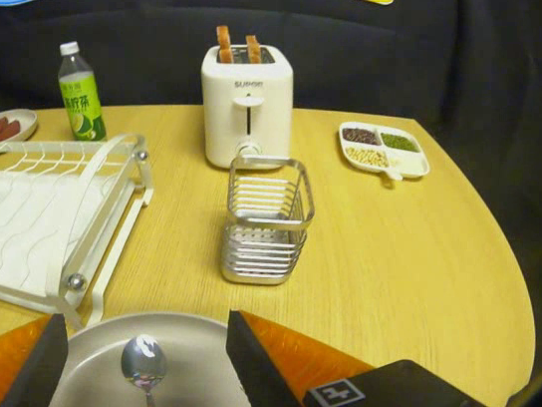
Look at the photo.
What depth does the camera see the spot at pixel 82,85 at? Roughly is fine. The distance between the camera and the spot at pixel 82,85 comes out to 405 mm.
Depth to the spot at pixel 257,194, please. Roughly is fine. The camera sees the spot at pixel 257,194 at a depth of 346 mm.
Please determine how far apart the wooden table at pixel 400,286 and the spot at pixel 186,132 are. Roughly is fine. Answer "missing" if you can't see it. Between the wooden table at pixel 400,286 and the spot at pixel 186,132, the distance is 446 mm.
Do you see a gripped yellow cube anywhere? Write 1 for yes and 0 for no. 0
